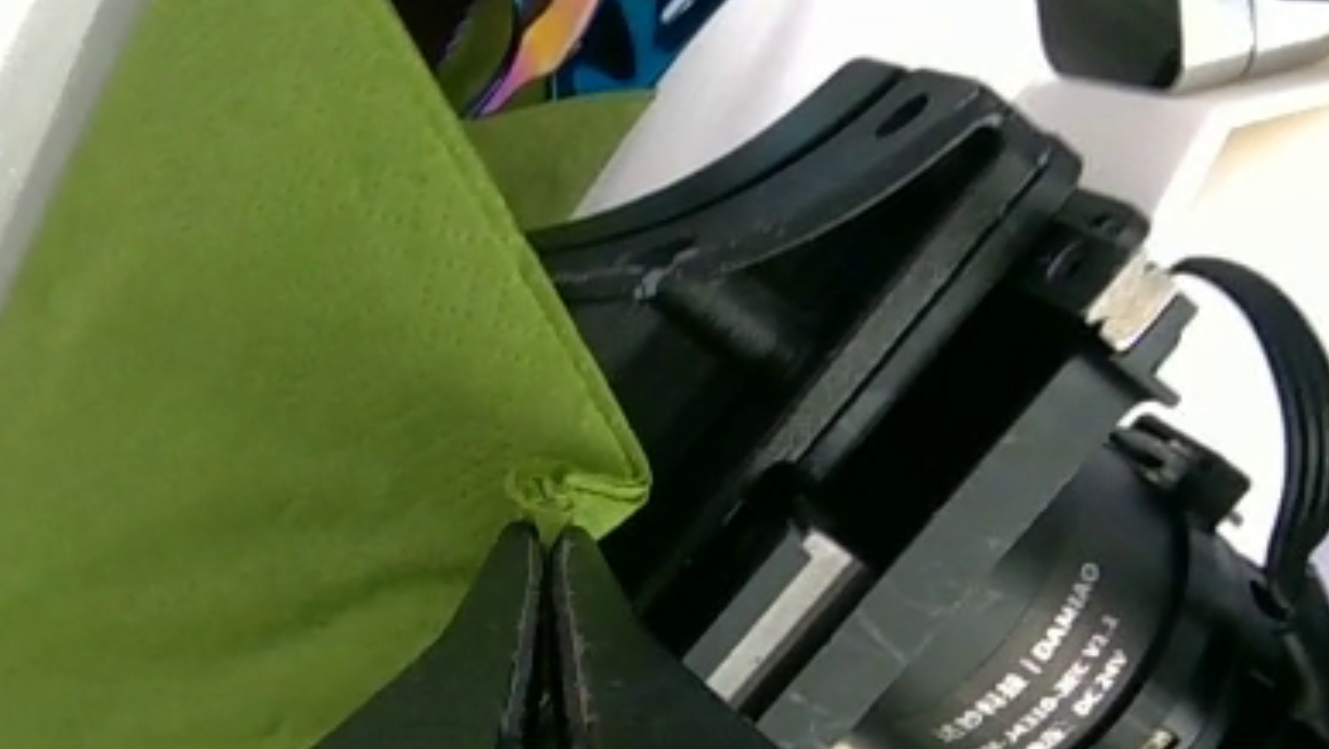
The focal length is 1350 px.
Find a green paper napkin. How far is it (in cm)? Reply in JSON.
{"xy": [279, 376], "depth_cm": 15.8}
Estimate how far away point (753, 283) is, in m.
0.161
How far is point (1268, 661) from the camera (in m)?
0.180
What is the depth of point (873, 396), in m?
0.158
